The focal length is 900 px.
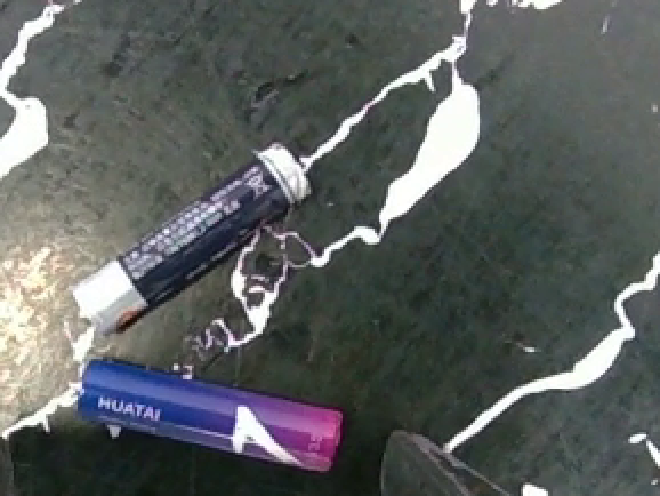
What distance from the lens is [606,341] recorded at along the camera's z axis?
0.157m

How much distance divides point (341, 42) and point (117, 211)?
0.047 meters

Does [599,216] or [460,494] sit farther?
[599,216]

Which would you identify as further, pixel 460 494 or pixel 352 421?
pixel 352 421

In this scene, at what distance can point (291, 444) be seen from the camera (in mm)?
142

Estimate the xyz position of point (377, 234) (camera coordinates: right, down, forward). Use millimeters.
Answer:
(8, -2, 155)

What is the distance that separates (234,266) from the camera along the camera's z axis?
153 millimetres

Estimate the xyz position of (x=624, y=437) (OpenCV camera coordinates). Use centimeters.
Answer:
(5.0, 3.2, 15.6)

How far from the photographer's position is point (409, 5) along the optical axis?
158 mm

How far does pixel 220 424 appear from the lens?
14.1cm

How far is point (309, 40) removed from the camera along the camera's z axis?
0.156 m

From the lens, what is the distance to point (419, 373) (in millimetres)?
154

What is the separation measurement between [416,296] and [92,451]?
62mm

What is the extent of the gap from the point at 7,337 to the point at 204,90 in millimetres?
54

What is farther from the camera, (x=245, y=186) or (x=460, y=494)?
(x=245, y=186)

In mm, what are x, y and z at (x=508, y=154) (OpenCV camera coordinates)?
(29, -15, 158)

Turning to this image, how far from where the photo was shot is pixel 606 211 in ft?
0.520

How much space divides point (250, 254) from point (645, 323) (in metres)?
0.068

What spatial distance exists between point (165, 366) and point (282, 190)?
36 mm

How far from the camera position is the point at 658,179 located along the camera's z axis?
0.159 m

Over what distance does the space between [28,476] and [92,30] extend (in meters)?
0.078
